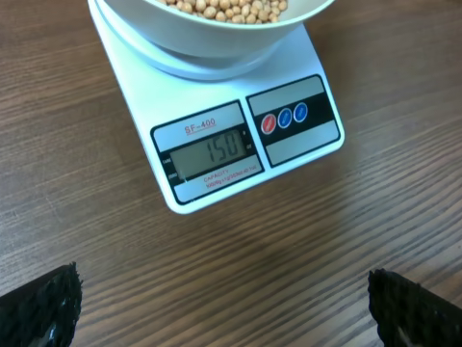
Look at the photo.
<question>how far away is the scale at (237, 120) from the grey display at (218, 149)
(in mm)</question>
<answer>~26 mm.</answer>
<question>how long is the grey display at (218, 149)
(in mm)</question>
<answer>~50 mm.</answer>
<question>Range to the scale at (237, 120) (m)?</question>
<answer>~0.224 m.</answer>
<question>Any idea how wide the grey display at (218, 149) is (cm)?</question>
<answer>~2.0 cm.</answer>
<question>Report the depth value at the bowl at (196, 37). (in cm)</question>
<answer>~15.2 cm.</answer>
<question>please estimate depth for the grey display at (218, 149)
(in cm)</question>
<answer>~21.9 cm.</answer>
